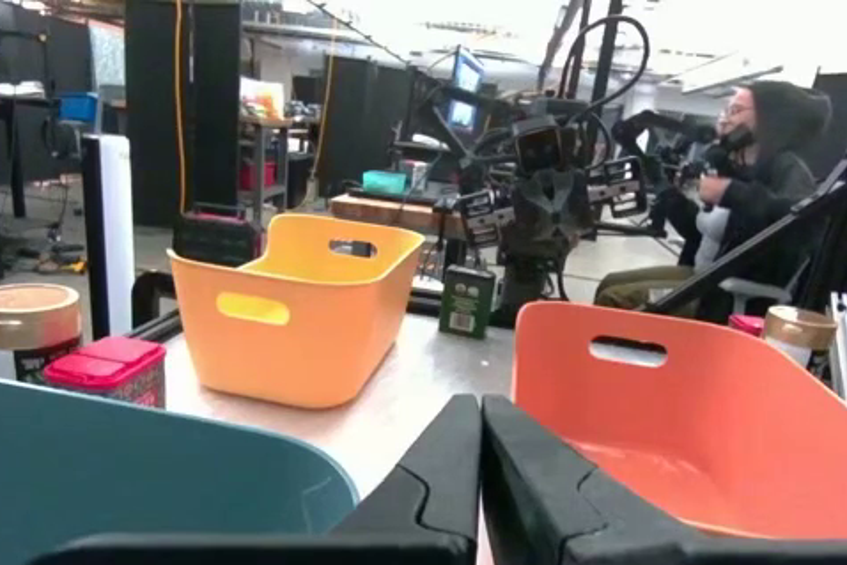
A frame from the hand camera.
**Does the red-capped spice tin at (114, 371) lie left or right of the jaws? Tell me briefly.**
I'd say left.

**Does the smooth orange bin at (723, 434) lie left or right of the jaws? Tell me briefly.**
I'd say right.

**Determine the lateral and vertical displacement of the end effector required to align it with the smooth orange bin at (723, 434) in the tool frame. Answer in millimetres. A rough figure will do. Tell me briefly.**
Shift 212 mm right and 173 mm down.

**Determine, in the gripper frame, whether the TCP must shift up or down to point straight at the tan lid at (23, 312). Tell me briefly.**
You'd move down.

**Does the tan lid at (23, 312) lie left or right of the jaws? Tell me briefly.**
I'd say left.

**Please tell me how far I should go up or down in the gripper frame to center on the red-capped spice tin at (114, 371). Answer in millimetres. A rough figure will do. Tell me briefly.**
It's 90 mm down in the gripper's frame.

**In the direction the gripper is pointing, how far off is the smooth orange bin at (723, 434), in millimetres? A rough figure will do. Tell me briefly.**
286 mm in the pointing direction.

